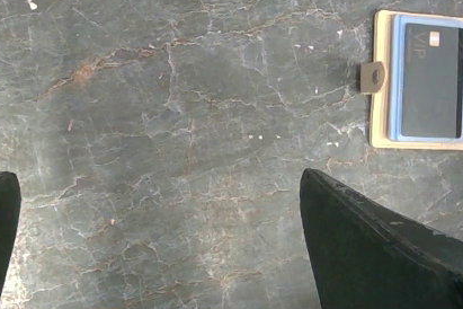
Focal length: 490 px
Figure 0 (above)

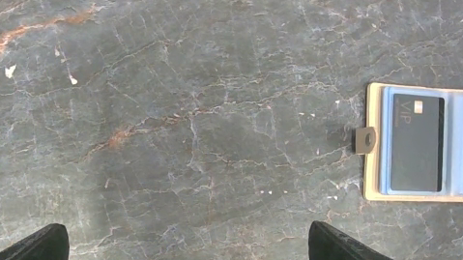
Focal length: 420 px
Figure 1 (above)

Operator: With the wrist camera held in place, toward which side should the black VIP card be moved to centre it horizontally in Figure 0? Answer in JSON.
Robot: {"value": "left"}
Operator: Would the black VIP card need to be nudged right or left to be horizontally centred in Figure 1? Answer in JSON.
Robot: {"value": "left"}
